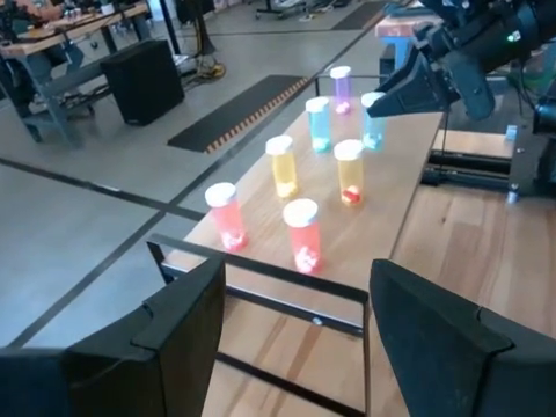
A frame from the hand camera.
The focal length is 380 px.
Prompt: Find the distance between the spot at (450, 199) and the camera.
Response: 58.4 centimetres from the camera.

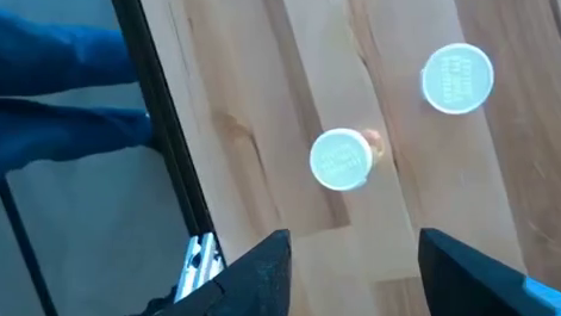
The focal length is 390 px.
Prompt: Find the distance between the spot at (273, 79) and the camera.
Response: 24.0 centimetres from the camera.

